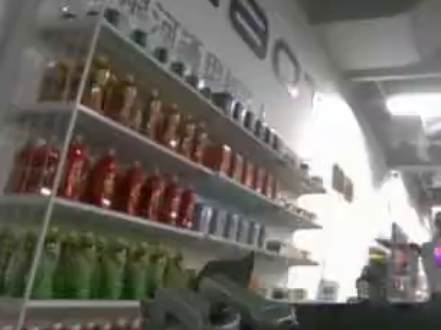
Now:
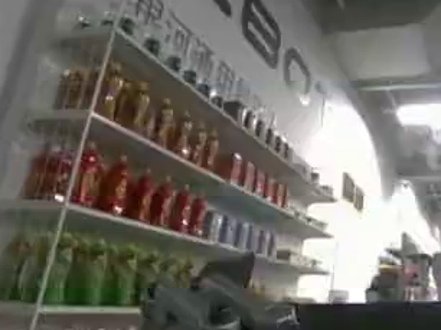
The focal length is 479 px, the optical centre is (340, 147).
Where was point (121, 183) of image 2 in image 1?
[109, 176]
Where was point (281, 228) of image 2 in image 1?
[271, 219]
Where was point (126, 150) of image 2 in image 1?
[113, 143]
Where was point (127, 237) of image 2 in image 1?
[115, 230]
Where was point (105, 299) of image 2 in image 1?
[94, 292]
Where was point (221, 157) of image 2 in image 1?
[210, 149]
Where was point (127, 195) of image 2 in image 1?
[115, 188]
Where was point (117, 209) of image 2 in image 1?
[105, 202]
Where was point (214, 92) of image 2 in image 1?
[202, 84]
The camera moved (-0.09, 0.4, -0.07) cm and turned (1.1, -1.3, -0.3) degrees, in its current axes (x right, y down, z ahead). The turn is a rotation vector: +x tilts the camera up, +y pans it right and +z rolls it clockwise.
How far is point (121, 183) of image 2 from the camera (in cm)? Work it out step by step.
In image 1: (109, 176)
Lens distortion: small
Corrected for the turn = (109, 176) rotated by (-1.1, 1.3, 0.3) degrees = (122, 184)
Parallax in x = 122 − 121 = 1 px, too small to triangulate
Depth ≈ 173.8 cm
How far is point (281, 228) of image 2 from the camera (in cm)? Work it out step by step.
In image 1: (271, 219)
Lens distortion: small
Corrected for the turn = (271, 219) rotated by (-1.1, 1.3, 0.3) degrees = (281, 228)
Parallax in x = 281 − 281 = 0 px, too small to triangulate
Depth ≈ 342.1 cm
